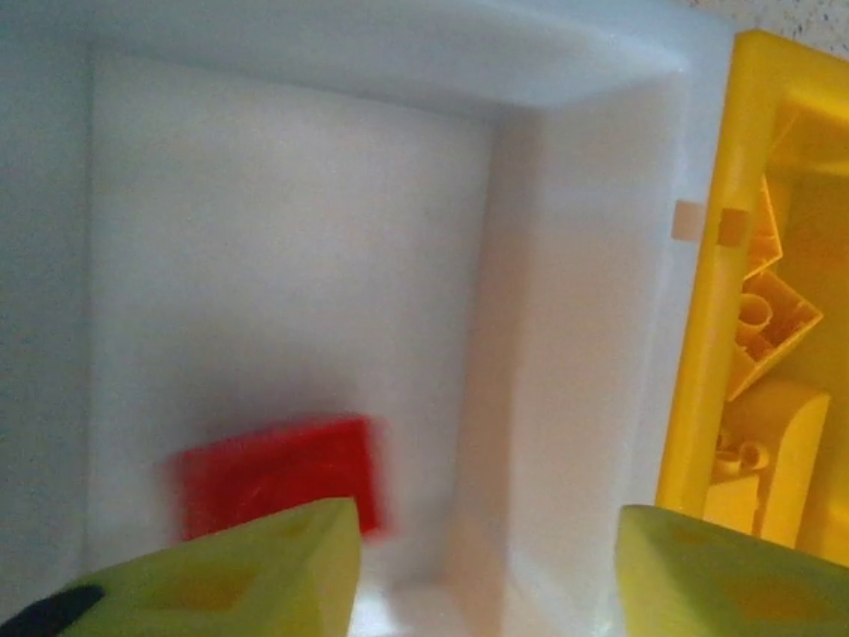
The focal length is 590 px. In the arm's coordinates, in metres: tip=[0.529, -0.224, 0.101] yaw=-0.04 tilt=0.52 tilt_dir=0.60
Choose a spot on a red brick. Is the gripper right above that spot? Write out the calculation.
Red brick: at (277, 474)
Going straight down, the gripper lands at: (370, 395)
Offset right in the picture ≈ -0.028 m
Offset up in the picture ≈ -0.009 m
Picture right, in the arm's axes = (cos(yaw), sin(yaw)) = (cos(-0.04), sin(-0.04)) = (0.999, -0.040)
Picture up, in the arm's axes = (-sin(yaw), cos(yaw)) = (0.040, 0.999)
Move = offset right × picture right + offset up × picture up = -0.028 × (0.999, -0.040) + (-0.009) × (0.040, 0.999) = (-0.028, -0.008) m
Goal = tip + move = (0.529, -0.224) + (-0.028, -0.008) = (0.501, -0.232) m
Length of the move = √((-0.028)² + (-0.008)²) = 0.029 m
Lined up (within 0.02 m)? 0.029 ≥ 0.02, so no
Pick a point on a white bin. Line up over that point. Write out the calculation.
White bin: at (569, 336)
Going straight down, the gripper lands at: (370, 395)
Offset right in the picture ≈ 0.033 m
Offset up in the picture ≈ 0.024 m
Picture right, in the arm's axes = (cos(yaw), sin(yaw)) = (cos(-0.04), sin(-0.04)) = (0.999, -0.040)
Picture up, in the arm's axes = (-sin(yaw), cos(yaw)) = (0.040, 0.999)
Move = offset right × picture right + offset up × picture up = 0.033 × (0.999, -0.040) + 0.024 × (0.040, 0.999) = (0.034, 0.023) m
Goal = tip + move = (0.529, -0.224) + (0.034, 0.023) = (0.563, -0.201) m
Length of the move = √(0.034² + 0.023²) = 0.041 m
Lined up already (within 0.02 m)? 0.041 ≥ 0.02, so no
